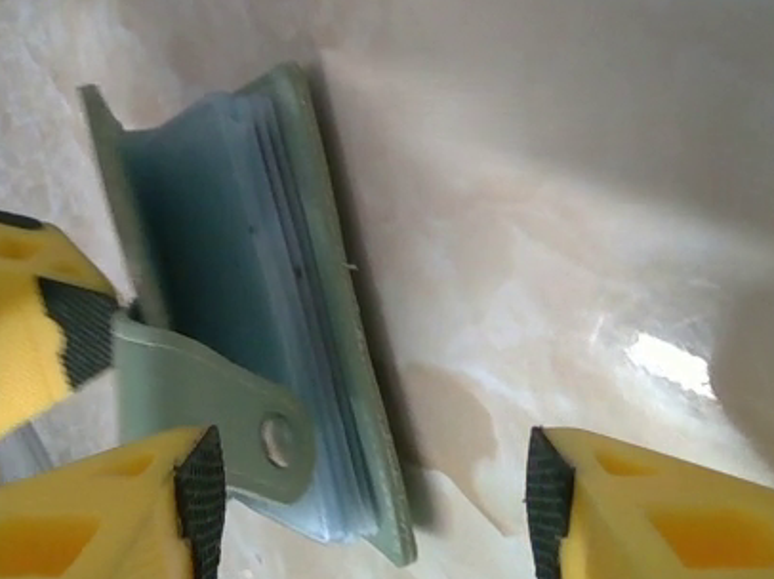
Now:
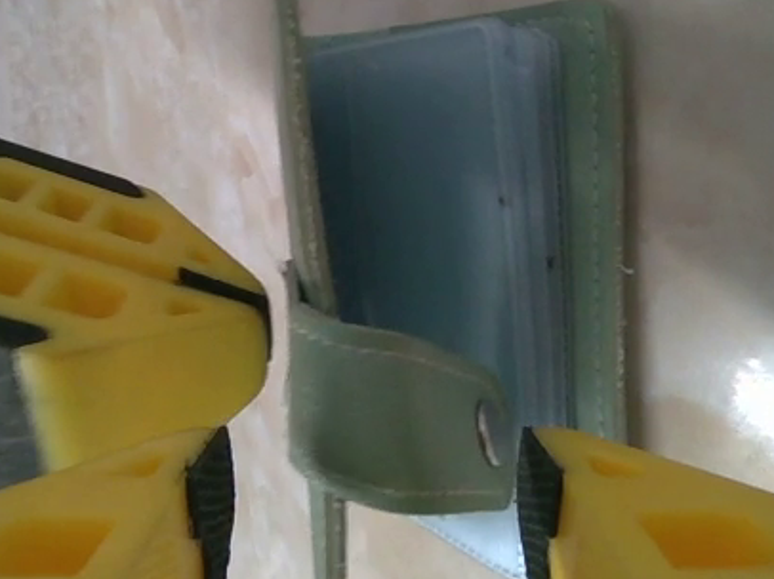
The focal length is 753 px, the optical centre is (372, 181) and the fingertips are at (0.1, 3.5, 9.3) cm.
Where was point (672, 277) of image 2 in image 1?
[385, 265]
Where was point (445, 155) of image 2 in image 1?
[213, 202]
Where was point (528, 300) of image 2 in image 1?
[287, 305]
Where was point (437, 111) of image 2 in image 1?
[203, 170]
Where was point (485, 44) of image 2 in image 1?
[216, 113]
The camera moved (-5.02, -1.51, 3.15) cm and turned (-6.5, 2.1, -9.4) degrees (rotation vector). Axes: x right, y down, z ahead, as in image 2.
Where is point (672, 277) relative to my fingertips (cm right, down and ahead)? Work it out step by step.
Same point in image 1: (385, 265)
Lens distortion: small
With the camera's turn undone = (385, 265) rotated by (6.5, -2.1, 9.4) degrees = (351, 178)
Disparity in x = 351 - 672 = -321 px
Pixels from centre = 351 - 372 = -21 px
Depth = (focal length * move right - pixels from centre * move ahead) / disparity = (753 * (-5.02) - (-21) * 3.15) / (-321) = (-3780.06 - (-66.15)) / (-321) = -3713.91 / (-321) = 11.6 cm
Right of the camera = (x - centre x) * depth / focal length = (672 - 372) * 11.6 / 753 = 4.6 cm
Down from the camera = (y - centre y) * depth / focal length = (277 - 181) * 11.6 / 753 = 1.5 cm
Offset = (right, down, depth) - fingertips = (4.6, 1.5, 11.6) - (0.1, 3.5, 9.3) = (4.5, -2.0, 2.3) cm
Between the fingers? no
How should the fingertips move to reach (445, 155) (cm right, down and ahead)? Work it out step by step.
Same point in image 1: (213, 202)
Lens distortion: small
With the camera's turn undone = (213, 202) rotated by (6.5, -2.1, 9.4) degrees = (189, 88)
Disparity in x = 189 - 445 = -256 px
Pixels from centre = 189 - 372 = -183 px
Depth = (focal length * move right - pixels from centre * move ahead) / disparity = (753 * (-5.02) - (-183) * 3.15) / (-256) = (-3780.06 - (-576.45)) / (-256) = -3203.61 / (-256) = 12.5 cm
Right of the camera = (x - centre x) * depth / focal length = (445 - 372) * 12.5 / 753 = 1.2 cm
Down from the camera = (y - centre y) * depth / focal length = (155 - 181) * 12.5 / 753 = -0.4 cm
Offset = (right, down, depth) - fingertips = (1.2, -0.4, 12.5) - (0.1, 3.5, 9.3) = (1.1, -3.9, 3.2) cm
Between the fingers? no
